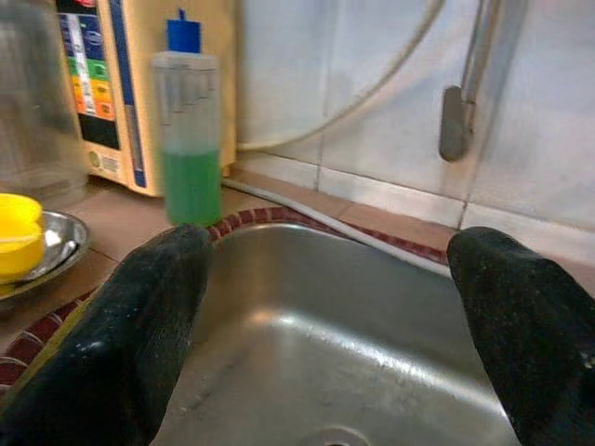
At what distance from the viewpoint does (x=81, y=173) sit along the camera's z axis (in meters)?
0.433

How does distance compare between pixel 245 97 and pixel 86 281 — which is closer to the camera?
pixel 86 281

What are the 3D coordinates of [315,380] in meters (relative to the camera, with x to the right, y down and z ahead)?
(0.021, 0.187, 0.427)

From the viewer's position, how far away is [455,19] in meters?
0.370

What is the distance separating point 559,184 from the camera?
1.239ft

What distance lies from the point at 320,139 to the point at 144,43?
0.234 meters

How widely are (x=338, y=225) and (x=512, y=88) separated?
223mm

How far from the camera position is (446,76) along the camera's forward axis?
1.284 feet

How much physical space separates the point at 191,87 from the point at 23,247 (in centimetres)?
18.6

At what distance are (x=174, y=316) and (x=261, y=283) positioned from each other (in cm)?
39.5

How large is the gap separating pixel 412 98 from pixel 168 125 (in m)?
0.263

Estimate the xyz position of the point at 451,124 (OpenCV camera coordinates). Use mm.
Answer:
(142, -85, 343)

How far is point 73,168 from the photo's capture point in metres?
0.426

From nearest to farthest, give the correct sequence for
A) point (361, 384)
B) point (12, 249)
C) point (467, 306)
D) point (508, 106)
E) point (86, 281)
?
point (467, 306) → point (12, 249) → point (86, 281) → point (508, 106) → point (361, 384)

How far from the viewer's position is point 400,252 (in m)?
0.393

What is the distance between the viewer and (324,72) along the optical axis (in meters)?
0.456

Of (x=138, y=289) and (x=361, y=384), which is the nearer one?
(x=138, y=289)

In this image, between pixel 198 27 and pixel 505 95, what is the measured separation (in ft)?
1.000

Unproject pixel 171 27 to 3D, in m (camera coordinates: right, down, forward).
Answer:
(-0.112, -0.170, 0.332)

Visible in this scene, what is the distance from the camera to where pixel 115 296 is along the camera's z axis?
64 millimetres

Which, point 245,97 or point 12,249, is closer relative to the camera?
point 12,249

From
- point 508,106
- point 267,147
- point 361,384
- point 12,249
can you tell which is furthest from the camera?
point 267,147

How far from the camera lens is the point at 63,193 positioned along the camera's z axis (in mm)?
422
